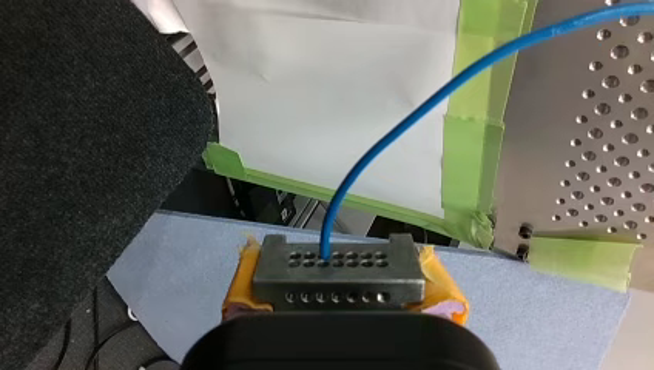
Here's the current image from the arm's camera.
Q1. Depth of the surface at (531, 222) from the viewer?
A1. 396 mm

Q2. What depth does the camera see the surface at (134, 202) at?
A2. 439 mm

Q3. what is the distance from camera to the surface at (113, 324) minus the distance to the surface at (313, 65)
A3. 346 mm

